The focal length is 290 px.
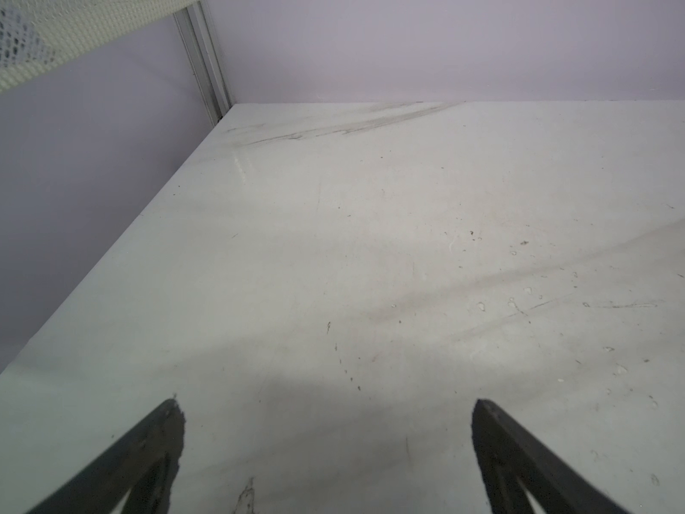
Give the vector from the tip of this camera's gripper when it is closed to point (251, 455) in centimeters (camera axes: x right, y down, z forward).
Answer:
(-4.1, 4.3, 4.9)

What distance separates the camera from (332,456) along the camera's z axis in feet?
0.465

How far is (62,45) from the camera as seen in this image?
0.483 feet

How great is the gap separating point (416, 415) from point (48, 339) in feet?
0.807

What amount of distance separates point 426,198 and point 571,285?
0.384 ft

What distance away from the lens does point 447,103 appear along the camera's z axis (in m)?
0.365

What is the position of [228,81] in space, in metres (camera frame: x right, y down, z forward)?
(-0.173, -0.247, 0.426)

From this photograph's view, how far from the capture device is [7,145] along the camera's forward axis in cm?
20.7

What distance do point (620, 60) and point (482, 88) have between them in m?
0.143

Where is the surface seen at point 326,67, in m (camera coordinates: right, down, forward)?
(-0.022, -0.243, 0.394)

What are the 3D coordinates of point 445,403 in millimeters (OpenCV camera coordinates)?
(53, 71, 153)

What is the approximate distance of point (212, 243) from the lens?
24.1cm

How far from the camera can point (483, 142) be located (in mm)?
303

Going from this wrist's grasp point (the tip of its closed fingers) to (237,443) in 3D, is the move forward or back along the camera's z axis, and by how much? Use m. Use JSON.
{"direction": "forward", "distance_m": 0.053}

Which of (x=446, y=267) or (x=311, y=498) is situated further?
(x=446, y=267)

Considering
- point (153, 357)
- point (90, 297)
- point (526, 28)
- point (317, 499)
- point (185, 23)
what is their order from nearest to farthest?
point (317, 499) → point (153, 357) → point (90, 297) → point (526, 28) → point (185, 23)

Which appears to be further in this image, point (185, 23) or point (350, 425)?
point (185, 23)

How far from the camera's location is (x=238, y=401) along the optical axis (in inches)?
6.31

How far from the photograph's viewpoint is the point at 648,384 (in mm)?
153

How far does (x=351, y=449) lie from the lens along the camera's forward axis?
0.143m

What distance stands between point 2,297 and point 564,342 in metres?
0.386

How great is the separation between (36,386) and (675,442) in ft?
1.118

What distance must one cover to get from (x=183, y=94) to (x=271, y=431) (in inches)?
15.65

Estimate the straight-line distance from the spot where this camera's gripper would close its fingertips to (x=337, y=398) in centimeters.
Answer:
6.7

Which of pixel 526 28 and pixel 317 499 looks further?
pixel 526 28

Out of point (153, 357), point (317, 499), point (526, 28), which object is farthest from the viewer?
point (526, 28)

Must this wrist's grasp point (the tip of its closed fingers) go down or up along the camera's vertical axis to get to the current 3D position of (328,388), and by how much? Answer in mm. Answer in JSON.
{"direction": "down", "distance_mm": 19}
